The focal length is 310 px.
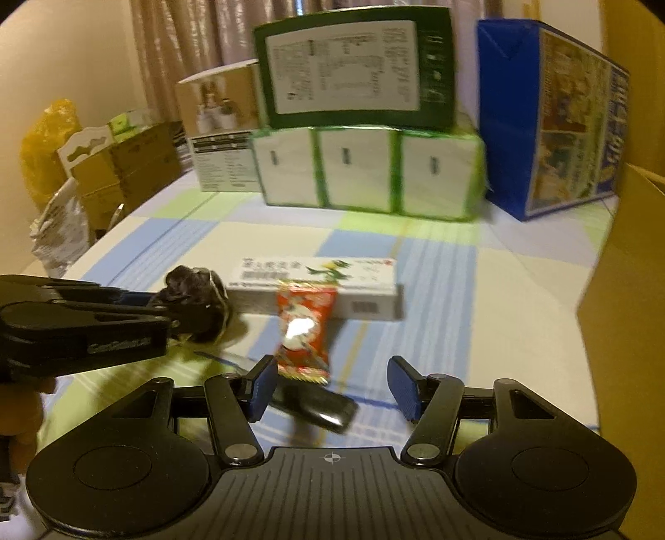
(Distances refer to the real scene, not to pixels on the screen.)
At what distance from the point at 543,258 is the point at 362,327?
19.3 centimetres

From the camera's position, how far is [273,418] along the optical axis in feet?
0.558

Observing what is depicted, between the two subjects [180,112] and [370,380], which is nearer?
[370,380]

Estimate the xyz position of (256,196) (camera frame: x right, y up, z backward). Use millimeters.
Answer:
(-100, 123, -401)

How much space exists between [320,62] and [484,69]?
0.180 m

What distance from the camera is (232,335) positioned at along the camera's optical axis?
8.75 inches

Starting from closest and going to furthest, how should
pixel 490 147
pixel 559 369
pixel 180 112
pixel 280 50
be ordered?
pixel 559 369 → pixel 280 50 → pixel 490 147 → pixel 180 112

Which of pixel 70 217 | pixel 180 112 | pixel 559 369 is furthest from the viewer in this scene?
pixel 70 217

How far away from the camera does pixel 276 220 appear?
34.5 cm

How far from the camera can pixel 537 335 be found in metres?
0.188

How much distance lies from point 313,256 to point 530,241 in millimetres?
221

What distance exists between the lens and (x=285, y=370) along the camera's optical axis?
0.188m

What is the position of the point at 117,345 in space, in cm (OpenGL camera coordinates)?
(-8.8, -2.4, -10.5)

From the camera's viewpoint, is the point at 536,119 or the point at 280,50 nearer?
the point at 536,119

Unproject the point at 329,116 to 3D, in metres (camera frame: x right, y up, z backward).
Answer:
(-0.002, 0.174, -0.283)

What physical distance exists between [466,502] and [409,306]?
0.618 ft

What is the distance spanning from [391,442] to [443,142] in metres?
0.253

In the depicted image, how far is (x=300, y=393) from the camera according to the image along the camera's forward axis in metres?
0.177

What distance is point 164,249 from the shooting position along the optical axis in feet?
1.081

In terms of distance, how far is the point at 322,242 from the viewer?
0.301 metres

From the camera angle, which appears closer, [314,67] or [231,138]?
[314,67]

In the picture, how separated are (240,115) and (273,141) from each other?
0.079 meters

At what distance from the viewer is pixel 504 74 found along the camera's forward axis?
0.228 m
